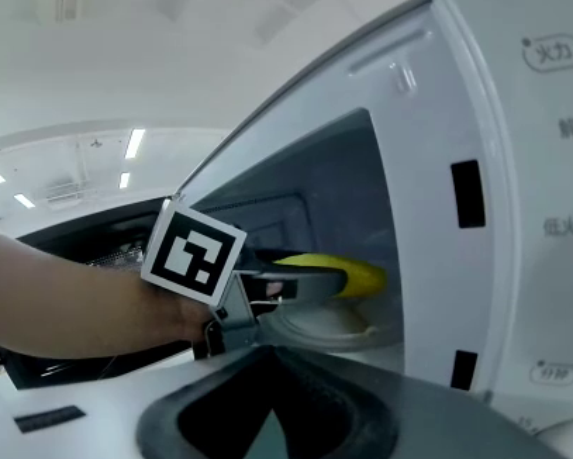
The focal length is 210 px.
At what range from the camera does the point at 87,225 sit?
22.3 centimetres

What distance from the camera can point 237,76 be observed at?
238.3cm

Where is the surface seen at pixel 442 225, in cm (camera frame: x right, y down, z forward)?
(5.8, -0.2, 7.0)

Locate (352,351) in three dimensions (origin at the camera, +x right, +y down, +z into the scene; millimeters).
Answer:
(66, 118, 186)

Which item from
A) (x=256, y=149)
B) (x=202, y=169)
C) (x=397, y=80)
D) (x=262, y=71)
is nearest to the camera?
(x=397, y=80)

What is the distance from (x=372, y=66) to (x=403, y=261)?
0.082m

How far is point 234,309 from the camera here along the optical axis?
6.52 inches

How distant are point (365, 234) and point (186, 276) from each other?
33.0 centimetres

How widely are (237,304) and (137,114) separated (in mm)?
2310

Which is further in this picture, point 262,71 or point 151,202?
point 262,71

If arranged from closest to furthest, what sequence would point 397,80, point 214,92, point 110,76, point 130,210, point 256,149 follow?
point 397,80 < point 256,149 < point 130,210 < point 110,76 < point 214,92

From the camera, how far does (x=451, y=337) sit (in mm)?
73

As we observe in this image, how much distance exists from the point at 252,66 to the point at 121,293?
335.2cm

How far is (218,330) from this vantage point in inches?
7.31

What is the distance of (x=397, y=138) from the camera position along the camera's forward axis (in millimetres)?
74

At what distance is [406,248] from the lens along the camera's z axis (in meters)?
0.084

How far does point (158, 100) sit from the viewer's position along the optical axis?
175.0 cm

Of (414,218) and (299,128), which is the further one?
(299,128)

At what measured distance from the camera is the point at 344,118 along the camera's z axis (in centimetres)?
9.1

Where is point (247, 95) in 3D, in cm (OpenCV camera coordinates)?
(-49.9, -176.5, 249.8)

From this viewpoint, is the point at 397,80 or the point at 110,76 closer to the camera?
the point at 397,80

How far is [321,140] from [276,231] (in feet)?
1.086

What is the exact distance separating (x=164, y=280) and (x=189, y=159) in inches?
206.77
